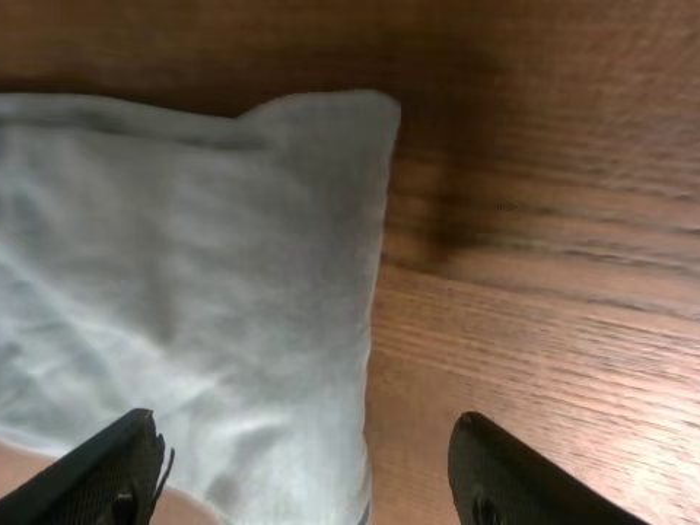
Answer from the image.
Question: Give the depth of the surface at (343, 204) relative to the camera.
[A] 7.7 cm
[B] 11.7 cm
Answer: [B]

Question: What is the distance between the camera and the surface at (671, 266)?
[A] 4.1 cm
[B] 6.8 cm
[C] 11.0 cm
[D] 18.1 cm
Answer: [C]

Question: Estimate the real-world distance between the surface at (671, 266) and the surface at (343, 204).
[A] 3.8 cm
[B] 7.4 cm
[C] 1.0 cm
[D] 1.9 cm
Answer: [B]

